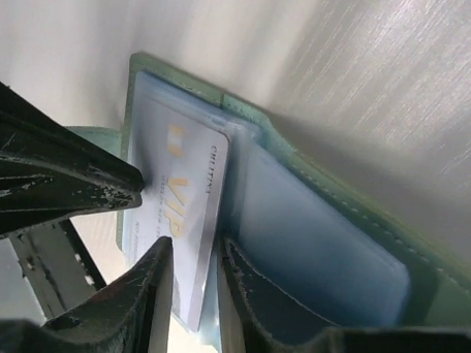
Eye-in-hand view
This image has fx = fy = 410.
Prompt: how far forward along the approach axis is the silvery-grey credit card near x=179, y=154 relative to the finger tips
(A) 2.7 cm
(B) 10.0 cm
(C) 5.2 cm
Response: (A) 2.7 cm

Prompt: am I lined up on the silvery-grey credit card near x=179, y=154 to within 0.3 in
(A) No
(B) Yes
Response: (A) No

